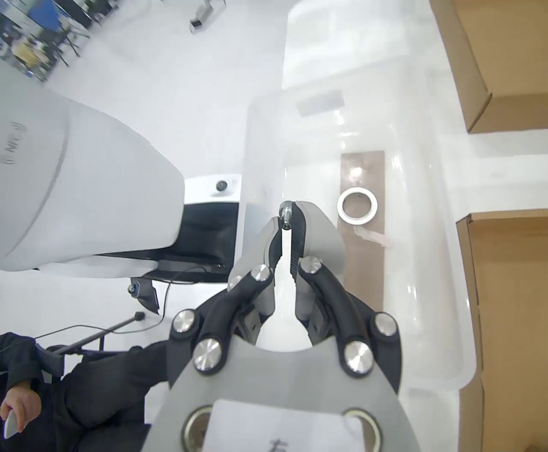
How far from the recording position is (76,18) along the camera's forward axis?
249.3 centimetres

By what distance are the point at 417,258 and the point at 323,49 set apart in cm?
38.2

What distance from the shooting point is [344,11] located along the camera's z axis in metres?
0.370

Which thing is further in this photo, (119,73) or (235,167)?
(119,73)

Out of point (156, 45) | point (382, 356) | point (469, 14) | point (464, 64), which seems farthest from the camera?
point (156, 45)

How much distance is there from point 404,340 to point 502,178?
0.219m

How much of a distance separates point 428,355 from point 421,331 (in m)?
0.025

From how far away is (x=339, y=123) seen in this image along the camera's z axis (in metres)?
0.312

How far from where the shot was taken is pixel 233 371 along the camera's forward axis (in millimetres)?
56

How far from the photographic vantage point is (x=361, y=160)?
29.0 centimetres

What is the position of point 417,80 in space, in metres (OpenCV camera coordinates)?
(0.154, -0.151, 0.221)

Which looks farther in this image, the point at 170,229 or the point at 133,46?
the point at 133,46

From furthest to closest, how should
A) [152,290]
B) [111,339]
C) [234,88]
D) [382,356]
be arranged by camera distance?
[234,88] → [111,339] → [152,290] → [382,356]

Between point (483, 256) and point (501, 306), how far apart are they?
0.052 metres

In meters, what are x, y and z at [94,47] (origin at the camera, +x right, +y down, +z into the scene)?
(-2.555, -2.305, 2.502)

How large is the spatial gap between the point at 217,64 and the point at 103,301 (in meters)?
1.937

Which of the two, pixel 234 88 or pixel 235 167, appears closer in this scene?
pixel 235 167

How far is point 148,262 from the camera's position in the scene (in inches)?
15.24

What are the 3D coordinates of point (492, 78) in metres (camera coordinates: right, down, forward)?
(0.285, -0.183, 0.251)

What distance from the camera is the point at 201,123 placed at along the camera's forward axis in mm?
1457

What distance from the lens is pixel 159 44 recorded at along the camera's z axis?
193.9 cm

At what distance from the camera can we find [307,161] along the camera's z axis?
31.8cm

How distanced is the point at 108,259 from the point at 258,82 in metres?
1.501
